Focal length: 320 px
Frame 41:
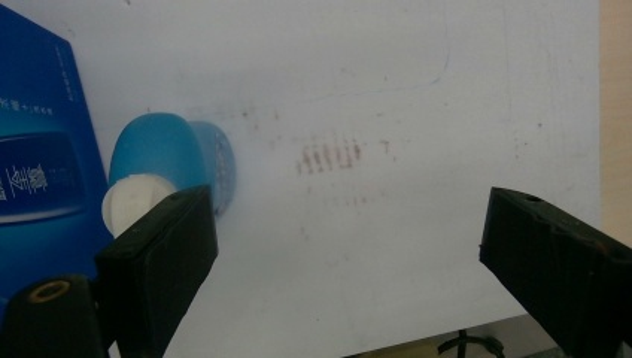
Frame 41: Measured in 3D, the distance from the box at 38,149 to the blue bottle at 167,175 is 14.0cm.
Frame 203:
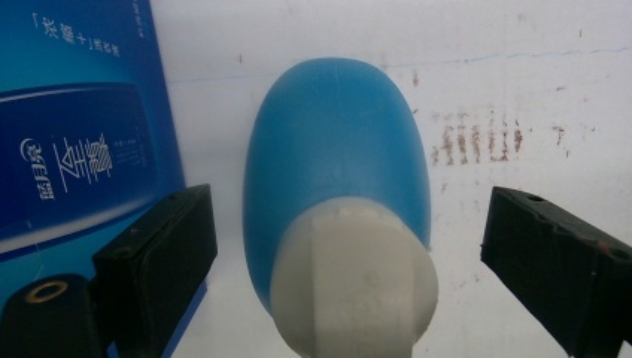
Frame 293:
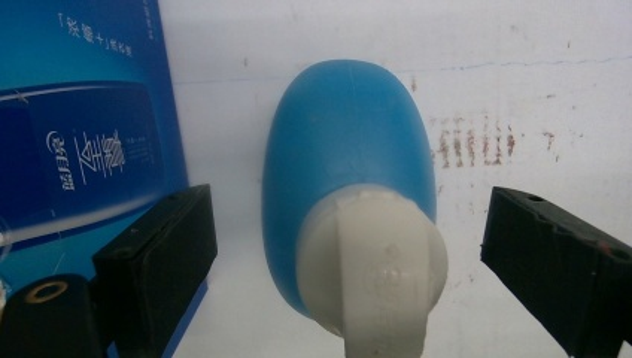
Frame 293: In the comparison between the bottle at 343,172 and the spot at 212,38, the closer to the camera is the bottle at 343,172.
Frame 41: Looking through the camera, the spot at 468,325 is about 40.3cm away.
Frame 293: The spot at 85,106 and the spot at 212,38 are 12.4cm apart.
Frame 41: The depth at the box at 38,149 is 23.2cm.
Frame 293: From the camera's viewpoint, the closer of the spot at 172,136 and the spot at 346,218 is the spot at 346,218.
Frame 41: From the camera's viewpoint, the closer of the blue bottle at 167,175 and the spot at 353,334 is the blue bottle at 167,175.
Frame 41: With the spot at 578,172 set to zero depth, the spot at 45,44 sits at -13.5cm.
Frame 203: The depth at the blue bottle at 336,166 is 7.5cm.
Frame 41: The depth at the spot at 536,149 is 38.8cm.
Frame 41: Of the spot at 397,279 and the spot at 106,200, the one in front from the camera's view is the spot at 106,200.
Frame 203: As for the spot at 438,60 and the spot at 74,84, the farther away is the spot at 438,60.
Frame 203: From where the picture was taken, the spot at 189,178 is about 24.4cm away.
